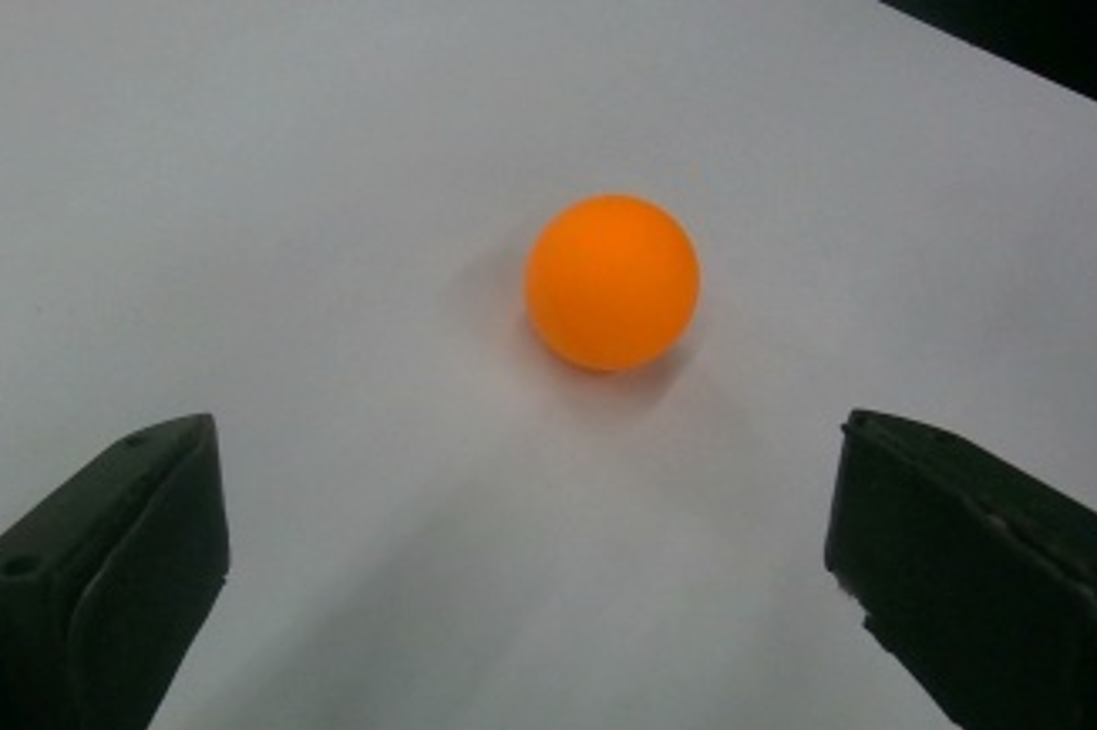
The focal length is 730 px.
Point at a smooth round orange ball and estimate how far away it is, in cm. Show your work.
Pixel: (614, 274)
Endpoints: (526, 282), (698, 282)
Apparent size = 698 - 526 = 172 px
Physical size ≈ 3.7 cm
Depth = focal length · physical size / apparent size = 730 · 3.7 / 172 = 15.7 cm
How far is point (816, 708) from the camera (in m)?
0.140
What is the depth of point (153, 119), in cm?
21.1
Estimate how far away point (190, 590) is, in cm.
8.3
